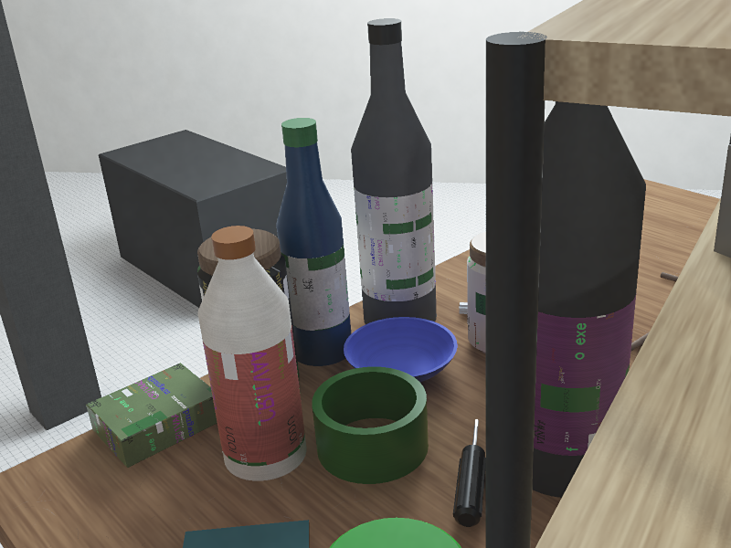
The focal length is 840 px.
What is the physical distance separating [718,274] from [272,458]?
1.161 feet

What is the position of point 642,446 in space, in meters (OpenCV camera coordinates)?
(0.118, 0.073, 0.357)

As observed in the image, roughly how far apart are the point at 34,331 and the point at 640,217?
158.9 cm

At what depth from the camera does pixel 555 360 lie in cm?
57.1

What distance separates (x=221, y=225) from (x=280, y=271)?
1.59 metres

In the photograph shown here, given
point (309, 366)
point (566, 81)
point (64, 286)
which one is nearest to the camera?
point (566, 81)

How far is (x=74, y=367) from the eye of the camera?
6.331ft

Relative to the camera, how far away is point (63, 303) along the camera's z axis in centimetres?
186.2

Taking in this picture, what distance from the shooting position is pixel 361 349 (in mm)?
800

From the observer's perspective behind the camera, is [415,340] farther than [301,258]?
Yes

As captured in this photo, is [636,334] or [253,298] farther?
[636,334]

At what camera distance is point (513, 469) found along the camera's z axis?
0.25 m

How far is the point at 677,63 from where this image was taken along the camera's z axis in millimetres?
186

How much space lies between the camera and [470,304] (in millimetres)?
790

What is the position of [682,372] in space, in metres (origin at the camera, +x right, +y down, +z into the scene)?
(0.152, 0.047, 0.403)

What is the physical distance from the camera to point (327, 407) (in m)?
0.69

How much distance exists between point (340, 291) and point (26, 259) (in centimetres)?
121.5
